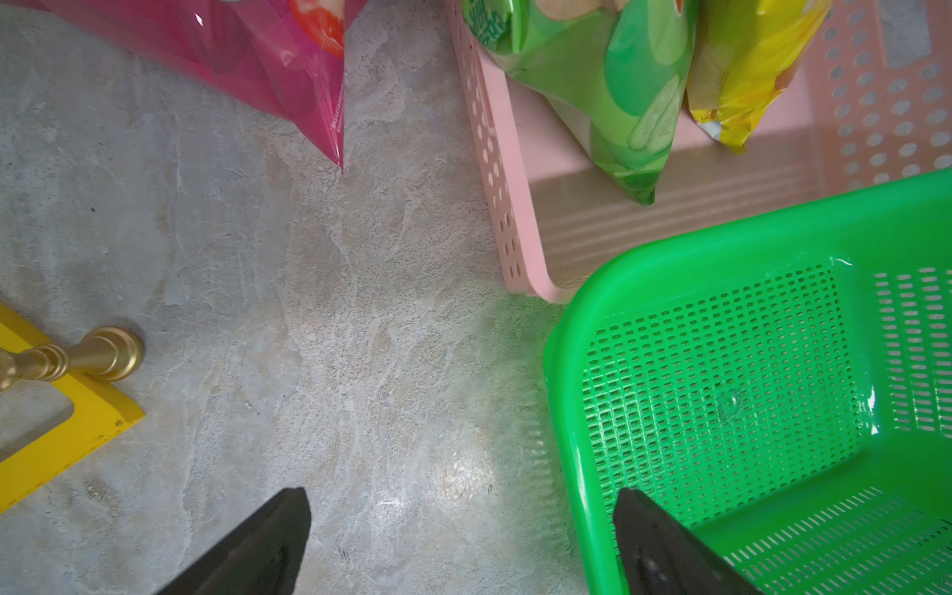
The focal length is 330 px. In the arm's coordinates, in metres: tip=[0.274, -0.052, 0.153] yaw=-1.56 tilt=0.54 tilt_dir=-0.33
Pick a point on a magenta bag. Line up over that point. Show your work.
Magenta bag: pixel (263, 48)
Spot straight below the gripper: (426, 392)
Error right in the image: about -0.075 m
Error up in the image: about 0.153 m
Image right, in the arm's axes = (cos(yaw), sin(yaw)) = (cos(-1.56), sin(-1.56)) = (0.011, -1.000)
Image up, in the arm's axes = (-sin(yaw), cos(yaw)) = (1.000, 0.011)
Move = error right * image right + error up * image up = -0.075 * (0.011, -1.000) + 0.153 * (1.000, 0.011) = (0.152, 0.077) m
Goal = tip + move = (0.274, -0.052) + (0.152, 0.077) = (0.426, 0.025) m
Length of the move = sqrt(0.152^2 + 0.077^2) = 0.170 m
Lined up before moving (within 0.02 m)? 0.170 >= 0.02, so no
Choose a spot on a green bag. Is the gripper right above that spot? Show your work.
Green bag: pixel (603, 54)
Spot straight below the gripper: (426, 392)
Error right in the image: about 0.059 m
Error up in the image: about 0.145 m
Image right, in the arm's axes = (cos(yaw), sin(yaw)) = (cos(-1.56), sin(-1.56)) = (0.011, -1.000)
Image up, in the arm's axes = (-sin(yaw), cos(yaw)) = (1.000, 0.011)
Move = error right * image right + error up * image up = 0.059 * (0.011, -1.000) + 0.145 * (1.000, 0.011) = (0.146, -0.057) m
Goal = tip + move = (0.274, -0.052) + (0.146, -0.057) = (0.420, -0.109) m
Length of the move = sqrt(0.146^2 + (-0.057)^2) = 0.157 m
Lined up (within 0.02 m)? 0.157 >= 0.02, so no
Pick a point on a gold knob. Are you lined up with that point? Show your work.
Gold knob: pixel (107, 354)
Spot straight below the gripper: (426, 392)
Error right in the image: about -0.180 m
Error up in the image: about 0.030 m
Image right, in the arm's axes = (cos(yaw), sin(yaw)) = (cos(-1.56), sin(-1.56)) = (0.011, -1.000)
Image up, in the arm's axes = (-sin(yaw), cos(yaw)) = (1.000, 0.011)
Move = error right * image right + error up * image up = -0.180 * (0.011, -1.000) + 0.030 * (1.000, 0.011) = (0.028, 0.180) m
Goal = tip + move = (0.274, -0.052) + (0.028, 0.180) = (0.302, 0.128) m
Length of the move = sqrt(0.028^2 + 0.180^2) = 0.182 m
Lined up (within 0.02 m)? 0.182 >= 0.02, so no
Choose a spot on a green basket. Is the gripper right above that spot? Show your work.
Green basket: pixel (748, 360)
Spot straight below the gripper: (426, 392)
Error right in the image: about 0.265 m
Error up in the image: about 0.016 m
Image right, in the arm's axes = (cos(yaw), sin(yaw)) = (cos(-1.56), sin(-1.56)) = (0.011, -1.000)
Image up, in the arm's axes = (-sin(yaw), cos(yaw)) = (1.000, 0.011)
Move = error right * image right + error up * image up = 0.265 * (0.011, -1.000) + 0.016 * (1.000, 0.011) = (0.019, -0.265) m
Goal = tip + move = (0.274, -0.052) + (0.019, -0.265) = (0.293, -0.317) m
Length of the move = sqrt(0.019^2 + (-0.265)^2) = 0.266 m
Lined up (within 0.02 m)? 0.266 >= 0.02, so no
